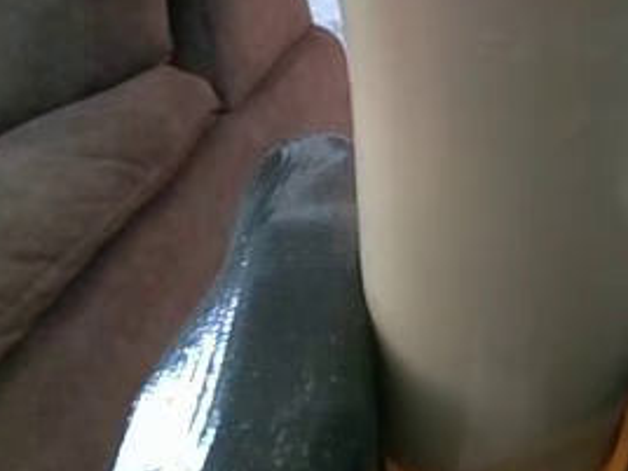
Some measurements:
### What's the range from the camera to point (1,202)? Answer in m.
It's 0.801 metres away.

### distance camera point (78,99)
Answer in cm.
Point (78,99) sits about 88.8 centimetres away.

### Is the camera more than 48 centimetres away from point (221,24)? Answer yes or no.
Yes

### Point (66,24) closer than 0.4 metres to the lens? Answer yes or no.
No

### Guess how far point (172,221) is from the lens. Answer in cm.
It's about 87.4 centimetres away.

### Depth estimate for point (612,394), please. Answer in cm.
Roughly 6.6 centimetres.

